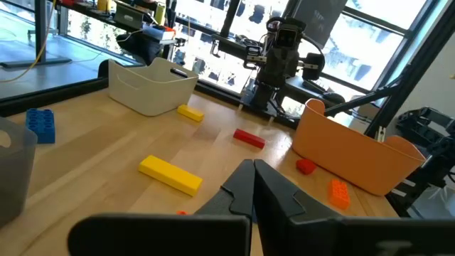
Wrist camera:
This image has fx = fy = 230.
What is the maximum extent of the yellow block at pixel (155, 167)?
9.4 centimetres
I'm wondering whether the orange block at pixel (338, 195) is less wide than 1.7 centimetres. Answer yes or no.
No
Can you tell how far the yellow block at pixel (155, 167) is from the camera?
34.1 centimetres
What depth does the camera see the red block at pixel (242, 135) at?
55.1 centimetres
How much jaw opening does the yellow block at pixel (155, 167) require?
3.0 centimetres
